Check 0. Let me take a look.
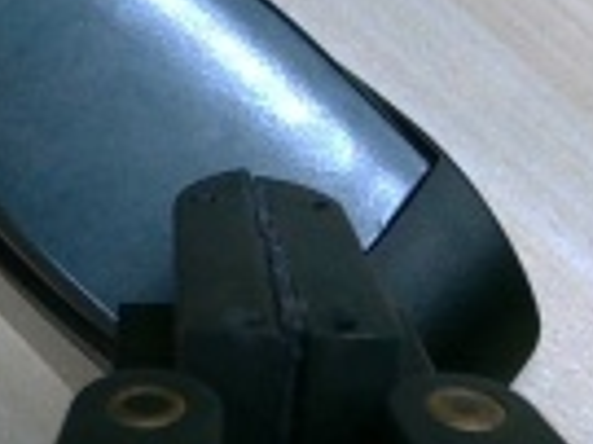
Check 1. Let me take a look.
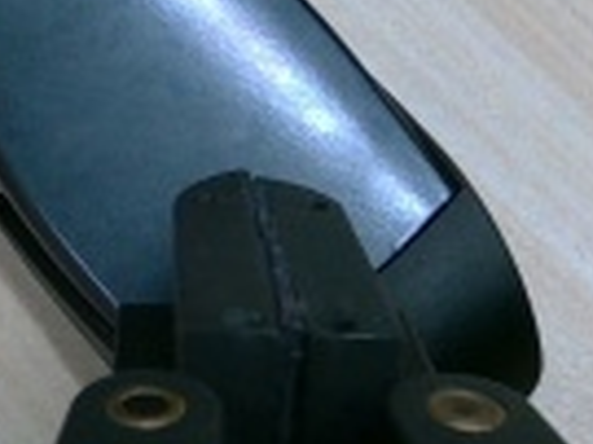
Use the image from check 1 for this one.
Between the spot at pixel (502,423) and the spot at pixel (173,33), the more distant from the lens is the spot at pixel (173,33).
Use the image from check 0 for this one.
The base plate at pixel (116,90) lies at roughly 0.12 metres from the camera.
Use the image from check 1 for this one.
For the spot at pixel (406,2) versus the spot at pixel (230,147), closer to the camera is the spot at pixel (230,147).
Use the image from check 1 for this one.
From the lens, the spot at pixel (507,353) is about 0.11 metres away.
